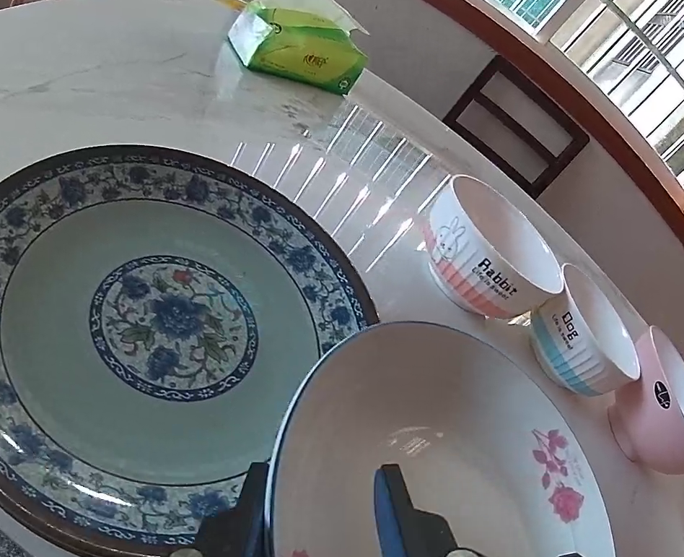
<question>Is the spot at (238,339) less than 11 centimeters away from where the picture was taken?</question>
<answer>no</answer>
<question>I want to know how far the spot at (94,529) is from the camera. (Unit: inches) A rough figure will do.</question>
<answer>4</answer>
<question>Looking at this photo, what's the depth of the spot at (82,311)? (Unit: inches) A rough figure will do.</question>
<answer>6</answer>
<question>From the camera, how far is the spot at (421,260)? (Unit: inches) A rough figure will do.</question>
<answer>13</answer>
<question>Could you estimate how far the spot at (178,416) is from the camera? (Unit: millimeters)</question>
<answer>152</answer>
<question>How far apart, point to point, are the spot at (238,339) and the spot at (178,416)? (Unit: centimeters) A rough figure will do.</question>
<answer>5</answer>
